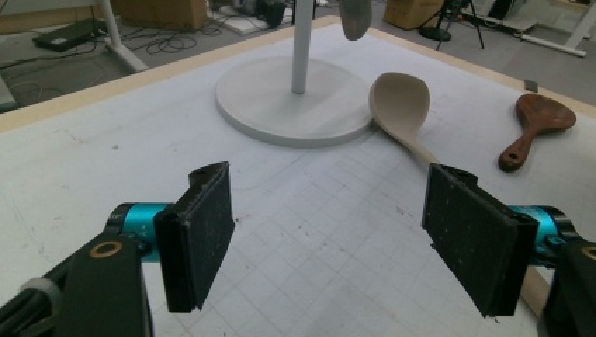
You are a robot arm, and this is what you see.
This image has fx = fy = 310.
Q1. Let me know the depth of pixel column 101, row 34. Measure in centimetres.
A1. 183.0

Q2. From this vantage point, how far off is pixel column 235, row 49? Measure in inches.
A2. 19.8

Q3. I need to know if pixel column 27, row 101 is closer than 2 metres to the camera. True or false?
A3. true

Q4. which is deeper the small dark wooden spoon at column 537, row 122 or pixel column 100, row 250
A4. small dark wooden spoon at column 537, row 122

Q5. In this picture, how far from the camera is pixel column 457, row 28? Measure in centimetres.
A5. 273.7

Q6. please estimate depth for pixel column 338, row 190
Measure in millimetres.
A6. 290

